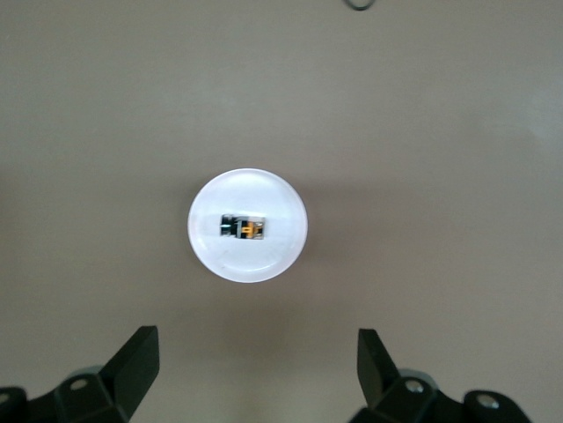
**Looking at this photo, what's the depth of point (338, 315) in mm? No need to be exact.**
593

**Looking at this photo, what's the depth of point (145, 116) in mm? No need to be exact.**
507

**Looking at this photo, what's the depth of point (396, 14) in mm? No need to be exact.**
503

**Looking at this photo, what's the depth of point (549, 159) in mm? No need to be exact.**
564

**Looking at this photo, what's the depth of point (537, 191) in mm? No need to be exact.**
574

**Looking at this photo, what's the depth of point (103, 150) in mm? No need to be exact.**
512

